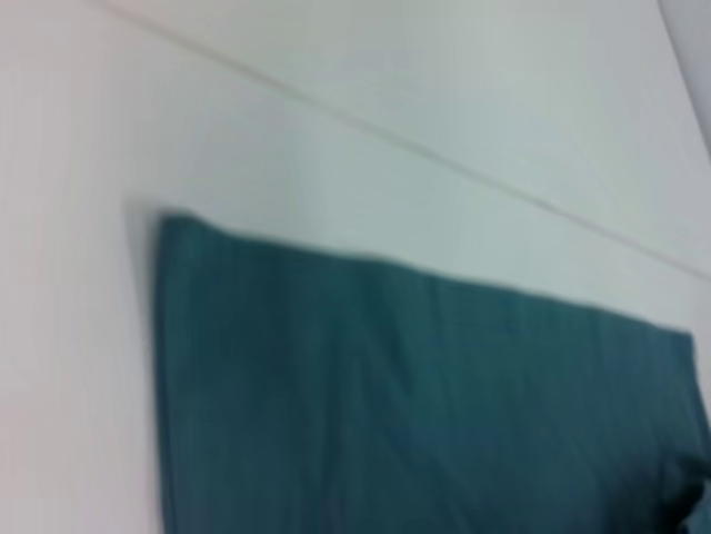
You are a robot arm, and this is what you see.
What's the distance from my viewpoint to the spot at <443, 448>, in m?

0.360 m.

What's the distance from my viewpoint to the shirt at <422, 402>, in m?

0.361 m.

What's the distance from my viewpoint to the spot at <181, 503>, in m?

0.261 m.

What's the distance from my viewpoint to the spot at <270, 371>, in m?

0.303 m.

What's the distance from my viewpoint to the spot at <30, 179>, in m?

0.266 m.

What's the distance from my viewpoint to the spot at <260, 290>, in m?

0.316 m.

